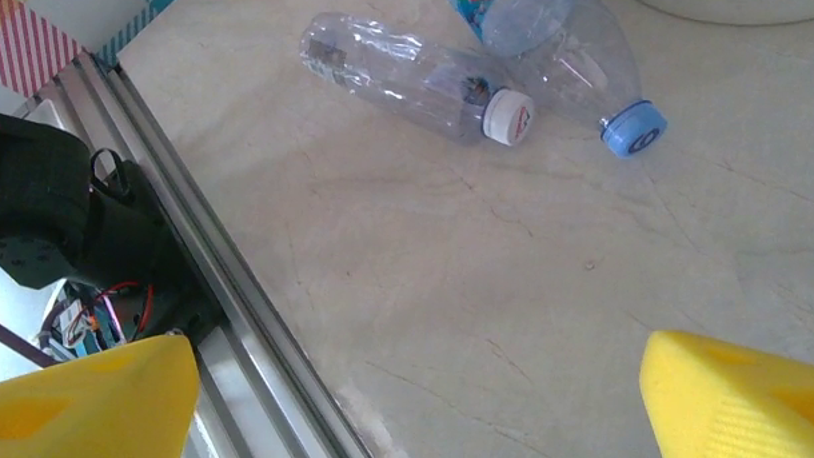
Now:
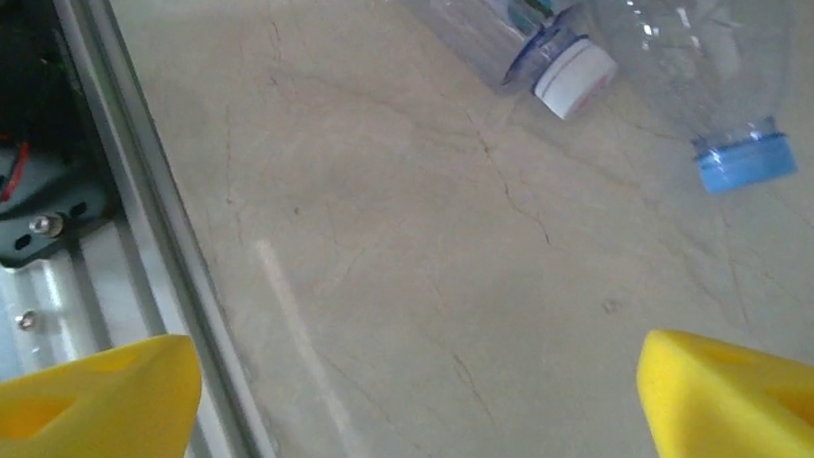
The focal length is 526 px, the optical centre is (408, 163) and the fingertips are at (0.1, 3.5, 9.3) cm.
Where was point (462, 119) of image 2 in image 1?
[448, 173]
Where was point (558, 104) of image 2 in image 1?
[500, 134]
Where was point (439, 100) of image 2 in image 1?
[429, 166]
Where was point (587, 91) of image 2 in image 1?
[516, 118]
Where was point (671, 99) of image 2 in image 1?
[578, 109]
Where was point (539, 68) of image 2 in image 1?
[481, 117]
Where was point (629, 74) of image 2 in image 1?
[550, 106]
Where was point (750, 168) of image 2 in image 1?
[631, 126]
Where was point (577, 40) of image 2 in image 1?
[498, 91]
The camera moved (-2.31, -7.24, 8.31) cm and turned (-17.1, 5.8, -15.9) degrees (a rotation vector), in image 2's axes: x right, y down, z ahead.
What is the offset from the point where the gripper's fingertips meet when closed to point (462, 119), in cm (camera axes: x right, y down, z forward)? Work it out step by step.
In image 1: (448, 173)
Lens distortion: small
Without the rotation = (448, 173) rotated by (17.1, -5.8, 15.9) degrees = (413, 18)
Parallax in y = 18 - 119 = -101 px
Pixels from centre = 18 - 163 = -145 px
Depth = (focal length * move down - pixels from centre * move ahead) / parallax = (526 * (-7.24) - (-145) * 8.31) / (-101) = (-3808.24 - (-1204.95)) / (-101) = -2603.29 / (-101) = 25.8 cm
Right of the camera = (x - centre x) * depth / focal length = (462 - 408) * 25.8 / 526 = 2.6 cm
Down from the camera = (y - centre y) * depth / focal length = (119 - 163) * 25.8 / 526 = -2.2 cm
From the fingertips = (right, down, depth) - fingertips = (2.6, -2.2, 25.8) - (0.1, 3.5, 9.3) = (2.5, -5.7, 16.5) cm
Would the fingertips close on that exact spot? no
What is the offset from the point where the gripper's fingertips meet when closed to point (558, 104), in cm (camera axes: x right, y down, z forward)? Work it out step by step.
In image 1: (500, 134)
Lens distortion: small
Without the rotation = (500, 134) rotated by (17.1, -5.8, 15.9) degrees = (477, -7)
Parallax in y = -7 - 104 = -111 px
Pixels from centre = -7 - 163 = -170 px
Depth = (focal length * move down - pixels from centre * move ahead) / parallax = (526 * (-7.24) - (-170) * 8.31) / (-111) = (-3808.24 - (-1412.7)) / (-111) = -2395.54 / (-111) = 21.6 cm
Right of the camera = (x - centre x) * depth / focal length = (558 - 408) * 21.6 / 526 = 6.2 cm
Down from the camera = (y - centre y) * depth / focal length = (104 - 163) * 21.6 / 526 = -2.4 cm
From the fingertips = (right, down, depth) - fingertips = (6.2, -2.4, 21.6) - (0.1, 3.5, 9.3) = (6.1, -5.9, 12.3) cm
Would the fingertips close on that exact spot? no
